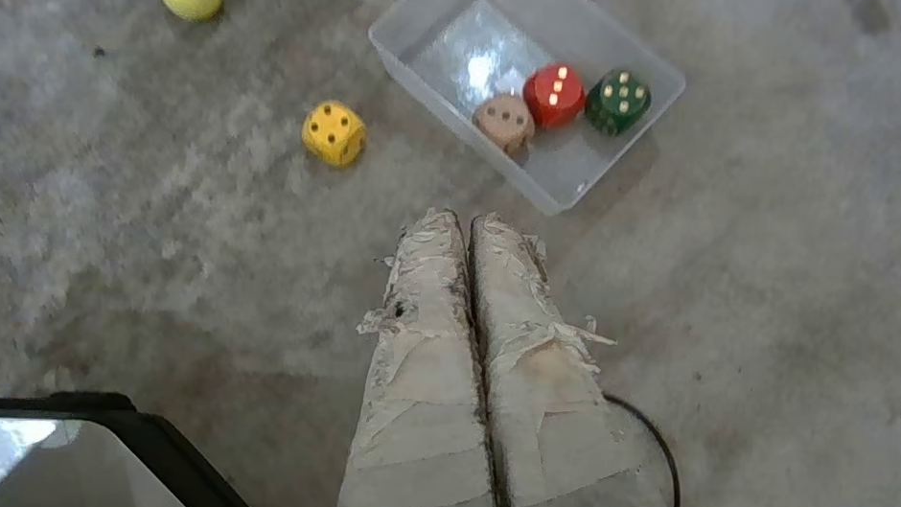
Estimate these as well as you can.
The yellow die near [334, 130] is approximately 6.3 cm in width.
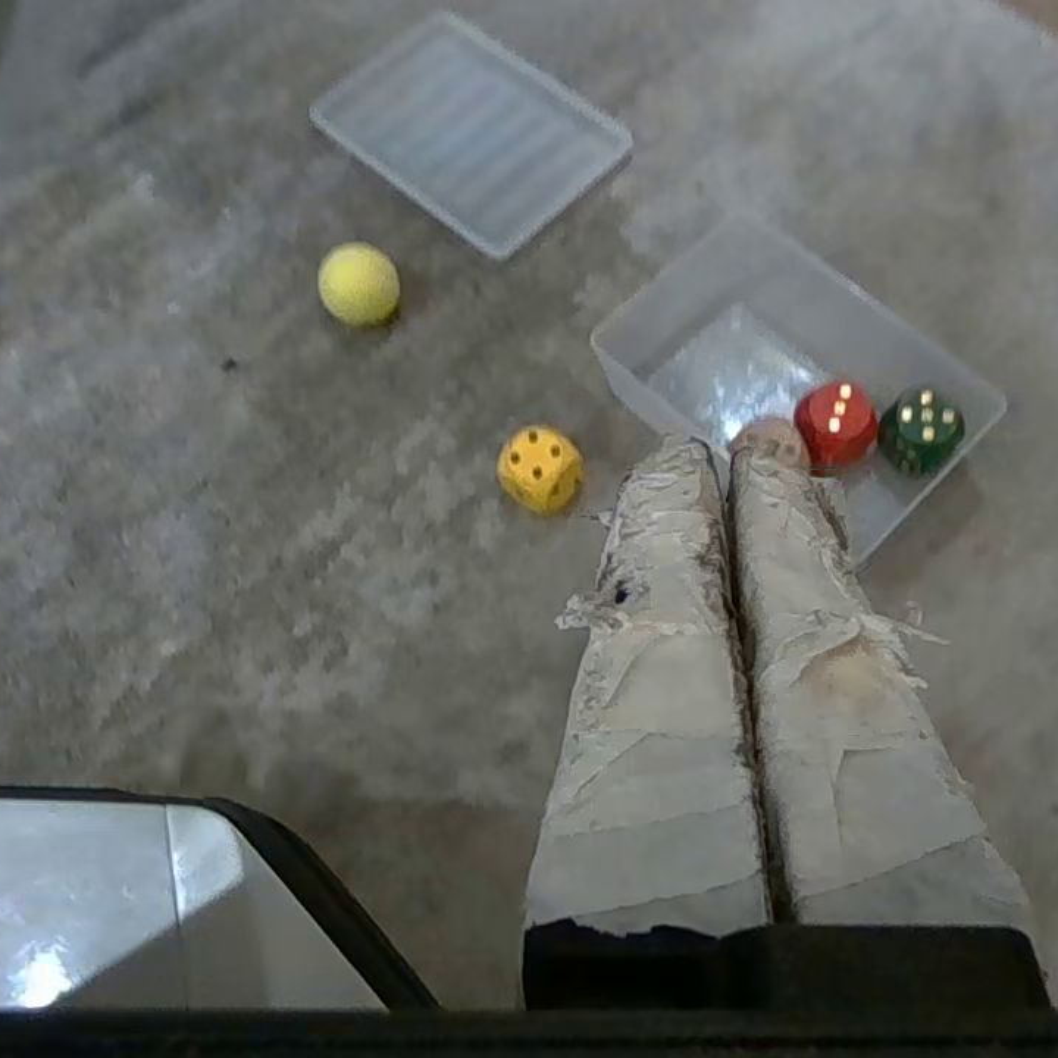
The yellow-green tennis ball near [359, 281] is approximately 6.6 cm in width.
